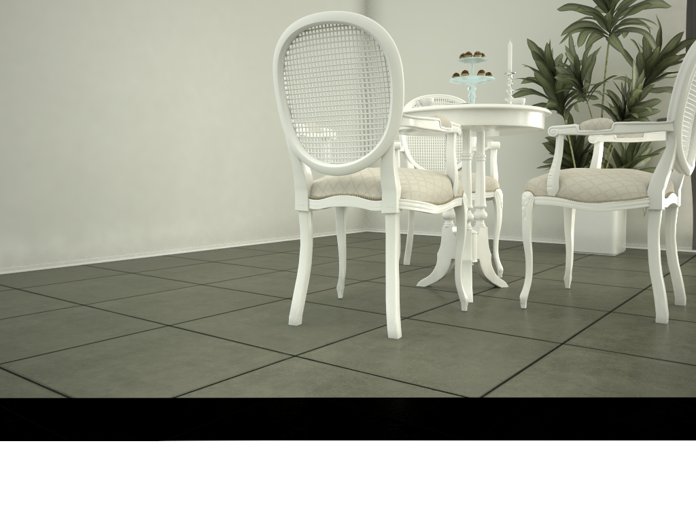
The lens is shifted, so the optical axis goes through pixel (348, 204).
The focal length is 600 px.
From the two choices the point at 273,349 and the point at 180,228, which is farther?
the point at 180,228

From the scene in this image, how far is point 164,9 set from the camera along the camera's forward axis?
417 cm

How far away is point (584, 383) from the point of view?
1.54 m

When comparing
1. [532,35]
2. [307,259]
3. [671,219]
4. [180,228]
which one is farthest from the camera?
[532,35]

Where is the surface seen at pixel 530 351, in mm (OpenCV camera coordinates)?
(555, 449, 1825)

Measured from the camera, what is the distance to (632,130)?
2.17m

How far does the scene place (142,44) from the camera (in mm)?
4038

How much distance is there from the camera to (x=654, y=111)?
3.98m

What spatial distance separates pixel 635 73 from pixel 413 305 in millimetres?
2515

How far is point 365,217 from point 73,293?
3647mm

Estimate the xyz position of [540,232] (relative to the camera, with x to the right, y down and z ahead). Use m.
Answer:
(1.61, 0.23, 5.02)

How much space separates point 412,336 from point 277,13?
376cm

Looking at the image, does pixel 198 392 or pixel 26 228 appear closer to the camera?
pixel 198 392

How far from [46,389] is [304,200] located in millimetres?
1001

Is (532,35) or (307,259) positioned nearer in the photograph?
(307,259)

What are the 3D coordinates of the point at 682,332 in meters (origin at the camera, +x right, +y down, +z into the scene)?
(1.14, 0.44, 2.05)

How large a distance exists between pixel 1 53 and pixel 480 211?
2.74m

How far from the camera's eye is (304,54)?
201 cm

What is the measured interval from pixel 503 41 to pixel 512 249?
1876mm

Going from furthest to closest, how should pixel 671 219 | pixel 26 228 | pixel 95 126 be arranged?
pixel 95 126
pixel 26 228
pixel 671 219

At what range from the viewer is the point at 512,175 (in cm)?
516

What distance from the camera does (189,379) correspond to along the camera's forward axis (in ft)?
5.16

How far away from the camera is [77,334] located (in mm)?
2031
